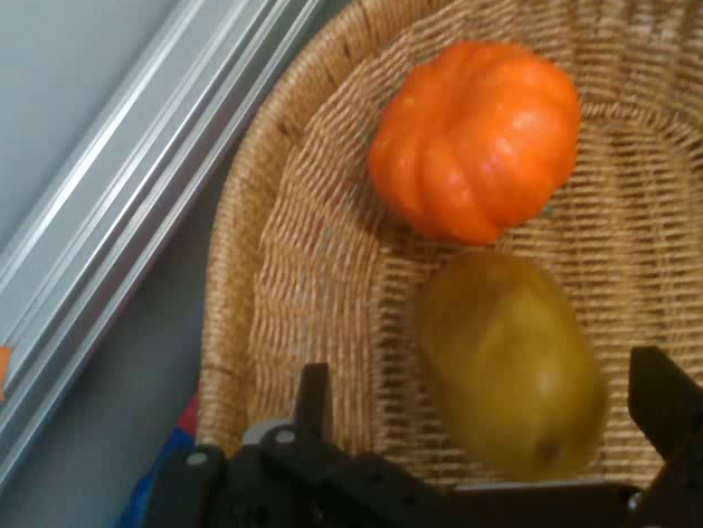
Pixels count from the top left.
**Question:** depth of the yellow-brown potato near <511, 364>
Answer in a sentence.
**Answer:** The distance from the camera to the yellow-brown potato near <511, 364> is 23.0 cm.

**Question:** What is the true 3D distance from the yellow-brown potato near <511, 364> to the orange ribbed tomato near <475, 135>? Answer in a sentence.
**Answer:** From the yellow-brown potato near <511, 364> to the orange ribbed tomato near <475, 135> it is 8.1 cm.

**Question:** Say which is more distant from the camera: the orange ribbed tomato near <475, 135> or the spot at <5, 473>. Answer in a sentence.
**Answer:** Of the orange ribbed tomato near <475, 135> and the spot at <5, 473>, the camera is farther from the spot at <5, 473>.

**Question:** What's the depth of the spot at <267, 110> in this frame? Answer in a sentence.
**Answer:** The camera's distance to the spot at <267, 110> comes out to 26.5 cm.

**Question:** What's the camera's distance to the spot at <367, 130>? Answer in a sentence.
**Answer:** By my estimate, the spot at <367, 130> is 29.8 cm from the camera.

**Question:** How much extra distance from the camera does the spot at <681, 110> have compared with the spot at <571, 427>? Answer in a sentence.
**Answer:** Measured from the camera, the spot at <681, 110> sits behind the spot at <571, 427> by 7.2 cm.

**Question:** please estimate depth for the spot at <644, 290>
Answer in a sentence.
**Answer:** The photo places the spot at <644, 290> at a depth of 27.4 cm.

